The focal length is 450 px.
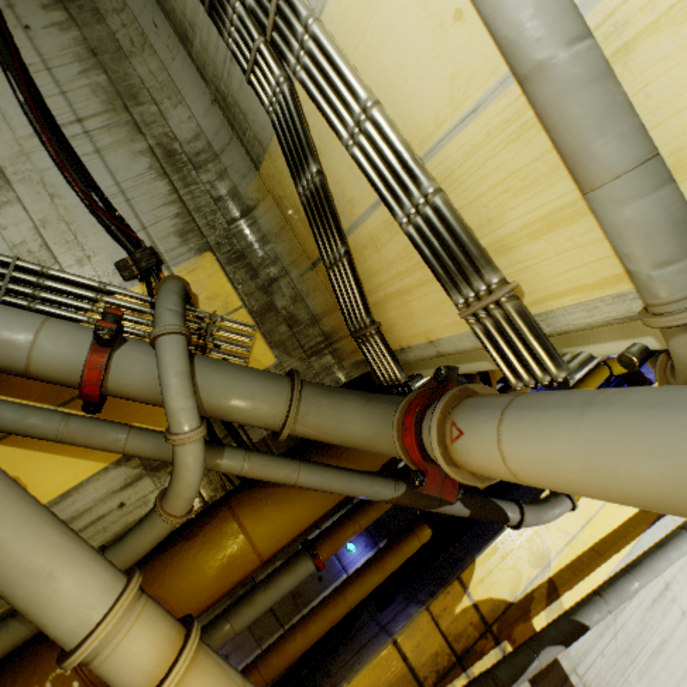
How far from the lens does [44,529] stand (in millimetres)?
2714

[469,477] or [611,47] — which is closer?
[611,47]

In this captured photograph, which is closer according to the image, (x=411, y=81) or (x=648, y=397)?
(x=648, y=397)

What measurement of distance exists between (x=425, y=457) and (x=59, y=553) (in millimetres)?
2399

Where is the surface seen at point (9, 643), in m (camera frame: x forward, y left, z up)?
(3.24, 2.50, -2.24)

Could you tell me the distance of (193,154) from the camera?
4510 mm

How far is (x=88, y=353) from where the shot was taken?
10.5ft

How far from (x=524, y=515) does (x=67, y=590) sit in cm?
420

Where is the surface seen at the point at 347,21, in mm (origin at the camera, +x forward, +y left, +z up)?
(2474, -17, 1787)

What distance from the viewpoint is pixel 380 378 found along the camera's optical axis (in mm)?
4256

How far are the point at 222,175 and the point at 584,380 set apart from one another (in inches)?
204

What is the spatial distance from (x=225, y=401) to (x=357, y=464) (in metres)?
1.56

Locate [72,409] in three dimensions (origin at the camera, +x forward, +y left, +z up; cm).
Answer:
(382, 238, -58)

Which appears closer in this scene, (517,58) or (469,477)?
(517,58)

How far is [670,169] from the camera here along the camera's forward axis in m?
1.69

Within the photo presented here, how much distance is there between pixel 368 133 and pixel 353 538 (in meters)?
3.86

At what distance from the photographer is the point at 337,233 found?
356cm

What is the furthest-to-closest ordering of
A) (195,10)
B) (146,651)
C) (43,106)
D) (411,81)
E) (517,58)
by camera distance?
(43,106)
(195,10)
(146,651)
(411,81)
(517,58)

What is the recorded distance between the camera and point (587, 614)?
4.96 meters

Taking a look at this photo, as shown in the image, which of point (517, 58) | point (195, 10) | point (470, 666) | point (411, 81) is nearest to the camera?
point (517, 58)

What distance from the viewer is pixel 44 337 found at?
3.18m

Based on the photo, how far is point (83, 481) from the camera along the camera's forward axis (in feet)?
12.4

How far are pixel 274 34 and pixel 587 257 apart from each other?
91.2 inches
